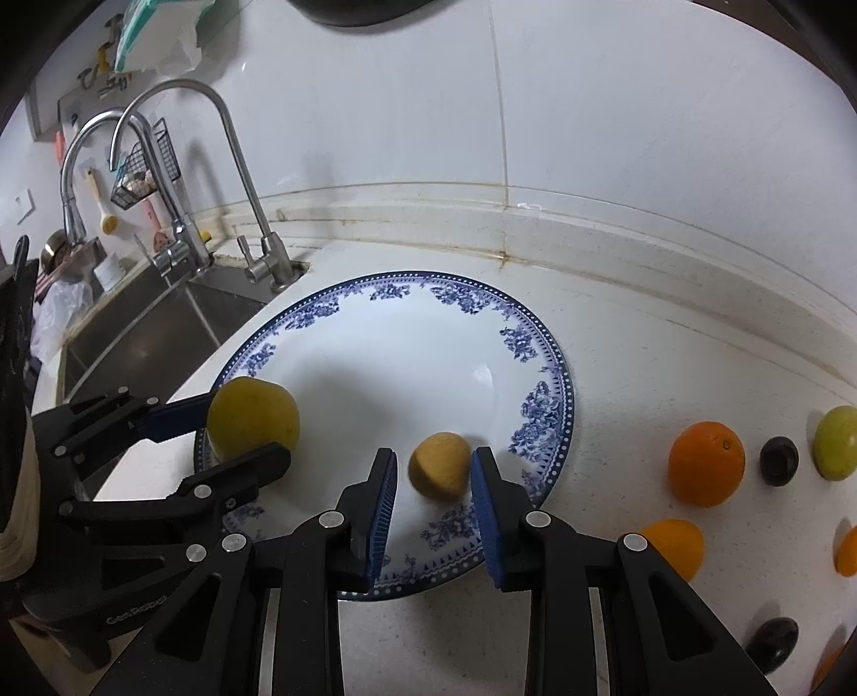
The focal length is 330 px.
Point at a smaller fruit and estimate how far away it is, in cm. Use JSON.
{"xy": [440, 466], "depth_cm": 12.6}
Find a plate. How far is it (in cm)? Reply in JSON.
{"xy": [541, 342], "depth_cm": 17.8}
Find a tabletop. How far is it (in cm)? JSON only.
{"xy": [643, 342], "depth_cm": 18.4}
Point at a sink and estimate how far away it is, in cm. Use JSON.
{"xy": [160, 326], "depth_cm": 34.0}
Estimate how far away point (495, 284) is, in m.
0.245
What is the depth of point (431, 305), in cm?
22.2
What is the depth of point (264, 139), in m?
0.308
